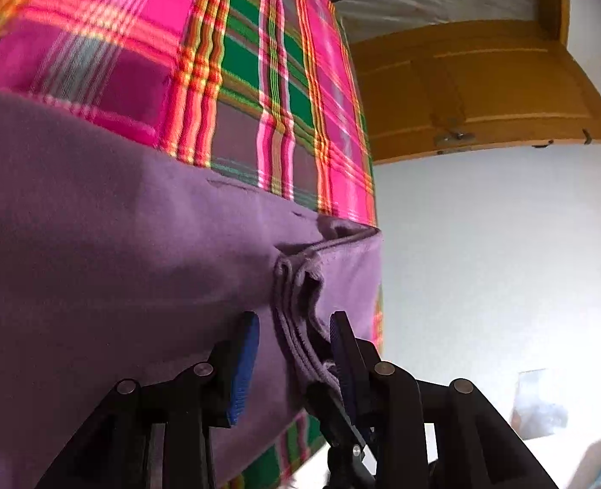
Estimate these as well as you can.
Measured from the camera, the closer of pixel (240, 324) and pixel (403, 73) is pixel (240, 324).
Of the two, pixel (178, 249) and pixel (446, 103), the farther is pixel (446, 103).
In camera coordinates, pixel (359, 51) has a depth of 55 in.
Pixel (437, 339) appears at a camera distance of 42 in.
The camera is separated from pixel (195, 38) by 4 in.
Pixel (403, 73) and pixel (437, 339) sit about 55 in from each other.
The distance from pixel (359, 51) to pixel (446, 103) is 31 in.
